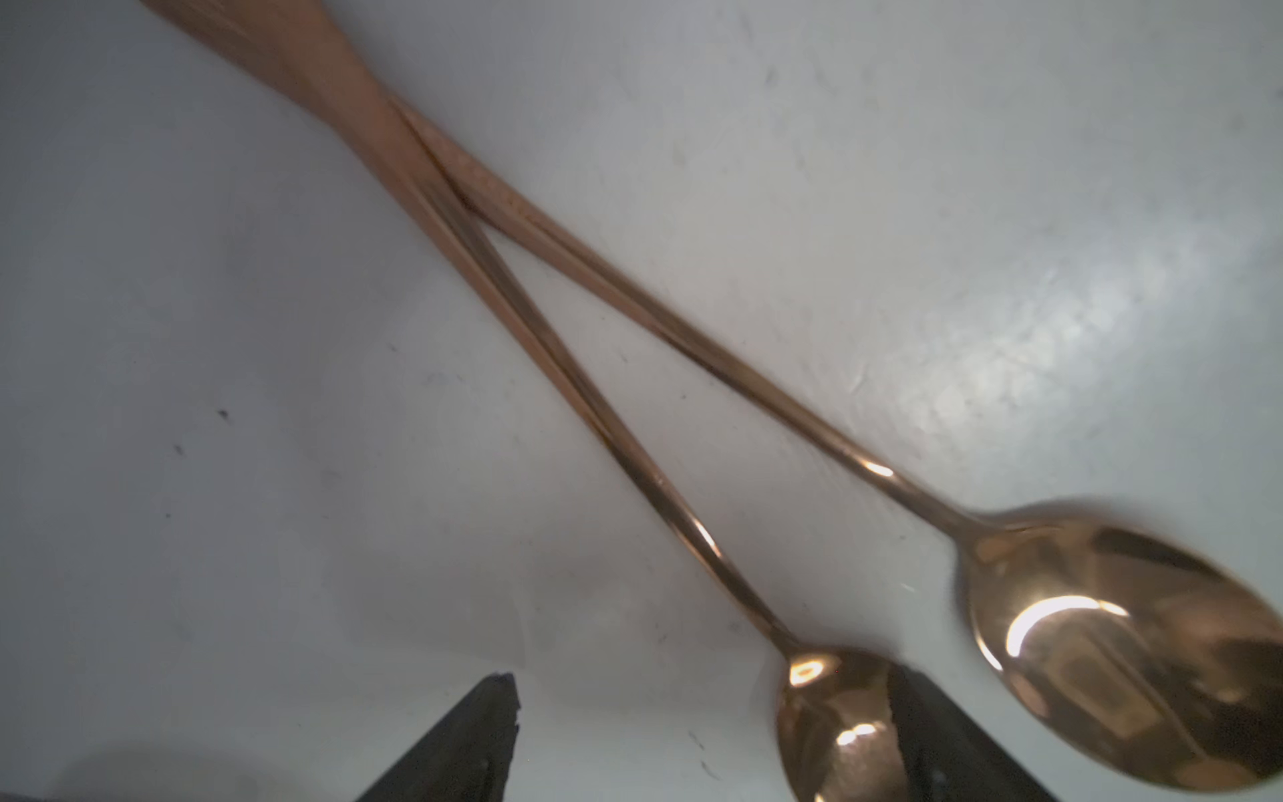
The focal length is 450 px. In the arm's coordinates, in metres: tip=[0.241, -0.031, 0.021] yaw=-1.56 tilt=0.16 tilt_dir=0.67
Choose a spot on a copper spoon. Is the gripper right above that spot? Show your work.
Copper spoon: at (604, 430)
Where the gripper would land: (682, 653)
Gap right in the picture ≈ -0.014 m
Gap up in the picture ≈ 0.051 m
Picture right, in the arm's axes = (cos(yaw), sin(yaw)) = (cos(-1.56), sin(-1.56)) = (0.011, -1.000)
Picture up, in the arm's axes = (-sin(yaw), cos(yaw)) = (1.000, 0.011)
Move = gap right × picture right + gap up × picture up = -0.014 × (0.011, -1.000) + 0.051 × (1.000, 0.011) = (0.051, 0.015) m
New position = tip + move = (0.241, -0.031) + (0.051, 0.015) = (0.292, -0.016) m
Length of the move = √(0.051² + 0.015²) = 0.053 m
Lined up (within 0.02 m)? 0.053 ≥ 0.02, so no
